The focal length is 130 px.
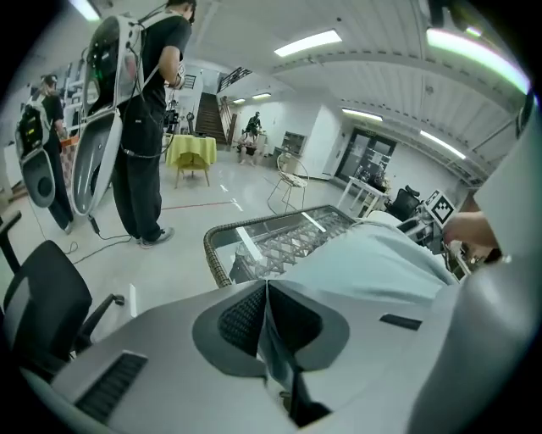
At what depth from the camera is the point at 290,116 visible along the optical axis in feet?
11.881

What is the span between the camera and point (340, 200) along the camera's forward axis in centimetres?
208.1

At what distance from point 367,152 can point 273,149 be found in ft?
12.788

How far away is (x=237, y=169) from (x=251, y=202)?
1.618 m

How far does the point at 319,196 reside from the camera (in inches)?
118.55

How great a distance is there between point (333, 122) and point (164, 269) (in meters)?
5.281

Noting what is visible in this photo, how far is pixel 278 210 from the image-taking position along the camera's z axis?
182.9 centimetres

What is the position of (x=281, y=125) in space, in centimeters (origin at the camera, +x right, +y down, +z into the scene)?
(49.3, -326.0, 399.3)

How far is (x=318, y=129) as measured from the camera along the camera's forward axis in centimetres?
329.6

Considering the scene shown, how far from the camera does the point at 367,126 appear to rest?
3.363 metres

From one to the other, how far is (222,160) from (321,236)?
3.677m

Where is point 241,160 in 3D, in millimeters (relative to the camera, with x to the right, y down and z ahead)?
(-764, -1655, 3538)

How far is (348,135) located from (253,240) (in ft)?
20.445

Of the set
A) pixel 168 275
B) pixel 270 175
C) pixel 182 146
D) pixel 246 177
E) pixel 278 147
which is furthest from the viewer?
pixel 278 147

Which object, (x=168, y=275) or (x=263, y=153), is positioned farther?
(x=263, y=153)

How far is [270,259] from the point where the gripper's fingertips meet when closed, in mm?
170

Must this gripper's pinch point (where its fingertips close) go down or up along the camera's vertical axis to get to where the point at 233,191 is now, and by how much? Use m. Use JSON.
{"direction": "up", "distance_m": 0.442}

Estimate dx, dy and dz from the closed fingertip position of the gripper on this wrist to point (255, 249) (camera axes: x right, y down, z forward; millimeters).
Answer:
(-37, 22, 176)

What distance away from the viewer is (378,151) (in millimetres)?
3780

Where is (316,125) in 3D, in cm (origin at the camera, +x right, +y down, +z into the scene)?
(143.0, -269.0, 317.1)

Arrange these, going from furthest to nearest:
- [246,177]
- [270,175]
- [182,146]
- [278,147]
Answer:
[278,147], [270,175], [246,177], [182,146]

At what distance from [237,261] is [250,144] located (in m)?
3.877

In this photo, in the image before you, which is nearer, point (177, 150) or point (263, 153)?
point (177, 150)

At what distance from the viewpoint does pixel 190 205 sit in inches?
54.08

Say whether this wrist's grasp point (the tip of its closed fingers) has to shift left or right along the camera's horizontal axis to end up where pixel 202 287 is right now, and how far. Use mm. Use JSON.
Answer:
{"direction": "left", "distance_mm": 439}

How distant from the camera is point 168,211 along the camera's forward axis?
1.185 m

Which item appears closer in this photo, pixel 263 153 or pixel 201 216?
pixel 201 216
